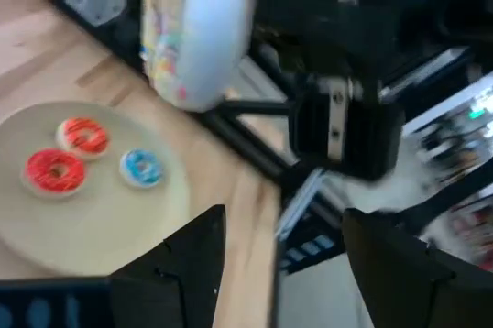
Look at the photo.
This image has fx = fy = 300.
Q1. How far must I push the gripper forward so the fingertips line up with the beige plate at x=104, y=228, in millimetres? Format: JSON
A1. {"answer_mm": 162}

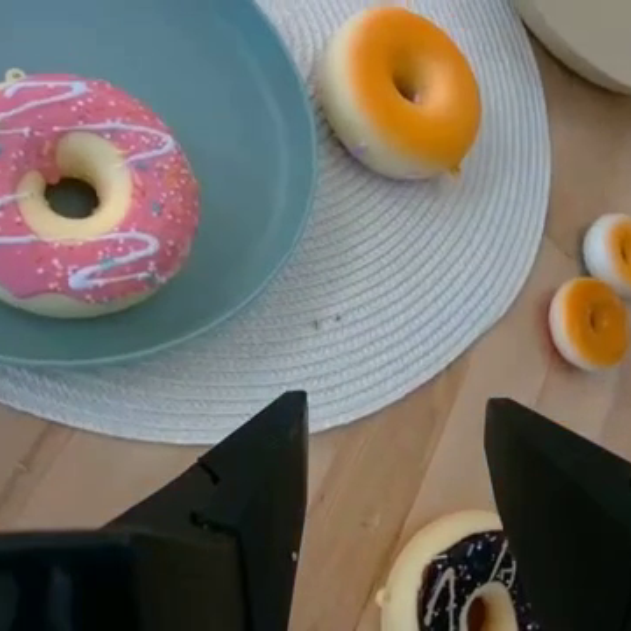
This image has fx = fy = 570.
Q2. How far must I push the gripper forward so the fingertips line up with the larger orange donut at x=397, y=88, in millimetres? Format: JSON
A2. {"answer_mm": 198}

